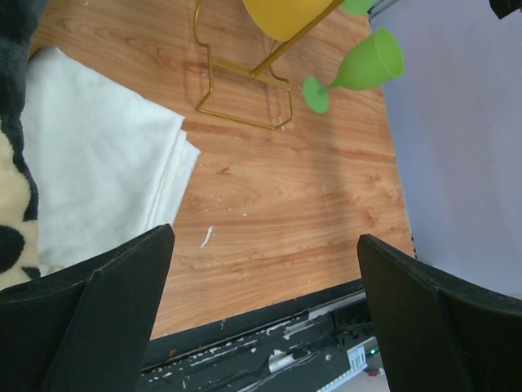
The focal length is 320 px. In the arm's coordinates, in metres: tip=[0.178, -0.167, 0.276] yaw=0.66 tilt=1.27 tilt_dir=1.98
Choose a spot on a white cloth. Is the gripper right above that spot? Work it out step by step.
White cloth: at (111, 158)
Spot straight below the gripper: (116, 269)
Offset right in the image ≈ -0.029 m
Offset up in the image ≈ 0.120 m
Image right, in the arm's axes = (cos(yaw), sin(yaw)) = (cos(0.66), sin(0.66)) = (0.790, 0.613)
Image up, in the arm's axes = (-sin(yaw), cos(yaw)) = (-0.613, 0.790)
Move = offset right × image right + offset up × image up = -0.029 × (0.790, 0.613) + 0.120 × (-0.613, 0.790) = (-0.096, 0.077) m
Target = tip + move = (0.178, -0.167) + (-0.096, 0.077) = (0.082, -0.090) m
Length of the move = √((-0.096)² + 0.077²) = 0.123 m
Lined up (within 0.02 m)? 0.123 ≥ 0.02, so no
